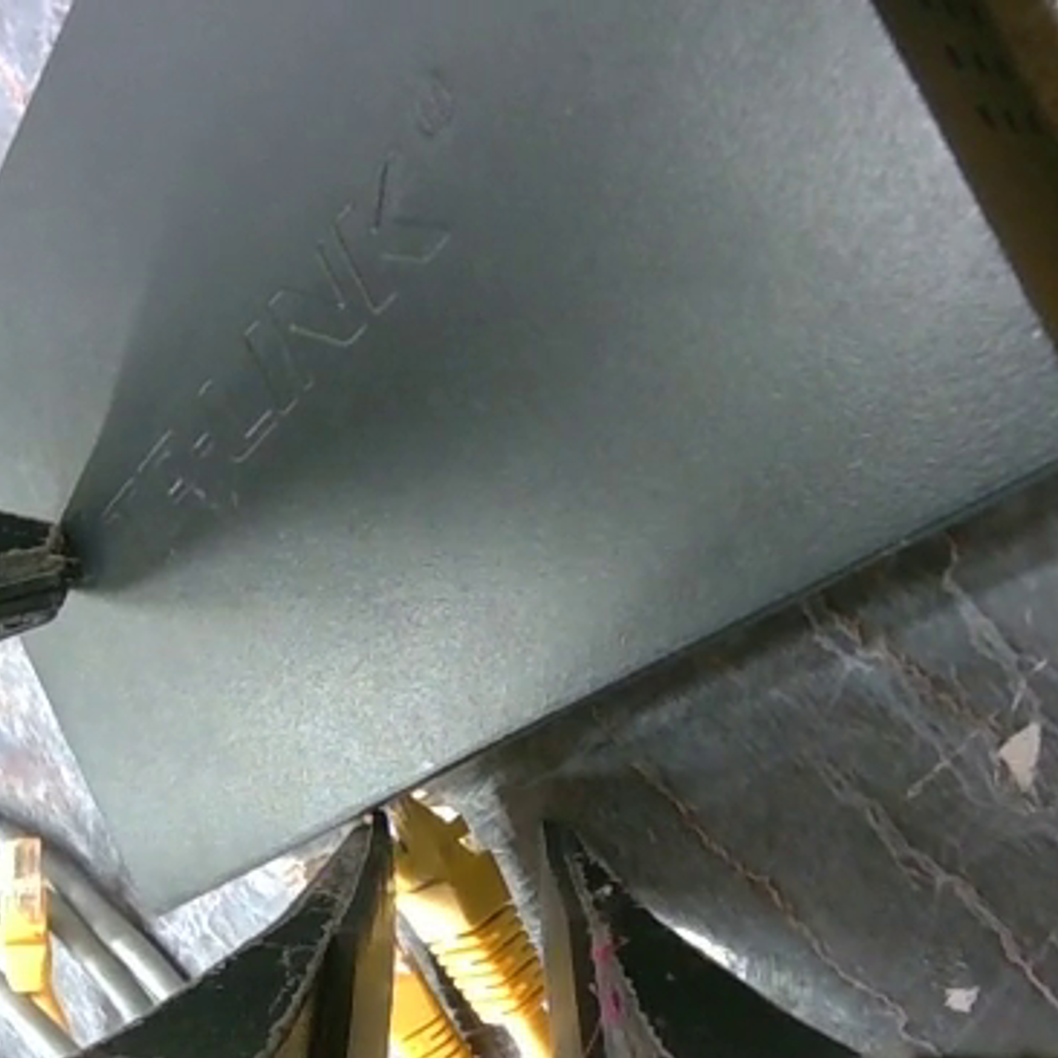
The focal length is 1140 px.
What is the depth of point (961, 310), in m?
0.076
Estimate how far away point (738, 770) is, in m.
0.130
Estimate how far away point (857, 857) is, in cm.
12.3
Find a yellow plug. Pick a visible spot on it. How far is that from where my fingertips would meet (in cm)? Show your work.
Where the fingertips would meet: at (471, 854), depth ≈ 14.9 cm
Yellow plug: at (455, 909), depth ≈ 15.2 cm
Ahead = object depth - fingertip depth = 15.2 - 14.9 = 0.3 cm
Right of the fingertips ≈ -0.2 cm
Down from the fingertips ≈ 0.8 cm
Straight-line distance = sqrt(ahead^2 + right^2 + down^2) = sqrt(0.3^2 + (-0.2)^2 + 0.8^2) = 0.9 cm
